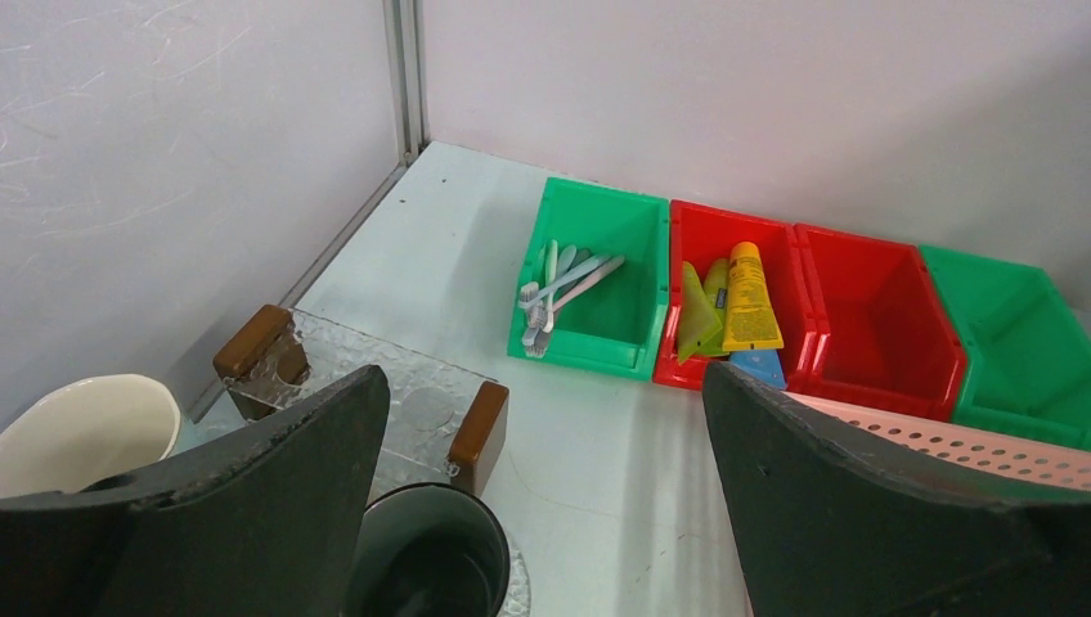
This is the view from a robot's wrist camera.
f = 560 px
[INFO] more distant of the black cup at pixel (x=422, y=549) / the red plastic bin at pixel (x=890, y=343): The red plastic bin
